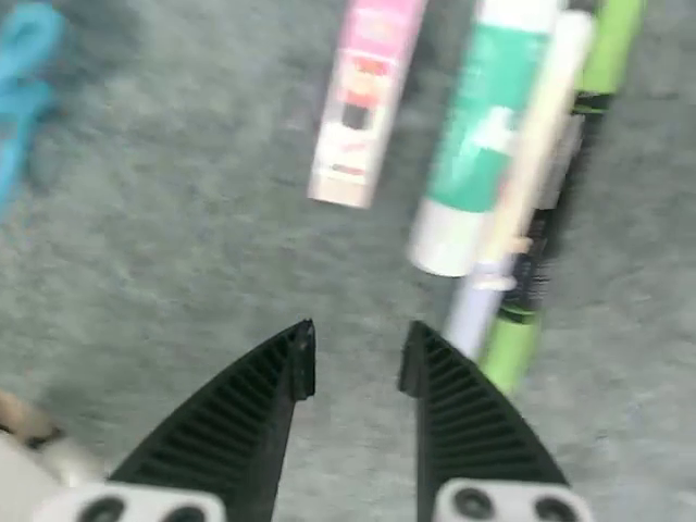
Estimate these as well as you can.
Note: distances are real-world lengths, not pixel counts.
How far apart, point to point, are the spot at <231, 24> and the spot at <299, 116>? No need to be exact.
About 31 mm, straight-line.
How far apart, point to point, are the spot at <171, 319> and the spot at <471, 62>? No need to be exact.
About 136 mm, straight-line.
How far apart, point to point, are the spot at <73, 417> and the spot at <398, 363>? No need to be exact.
About 140 mm, straight-line.
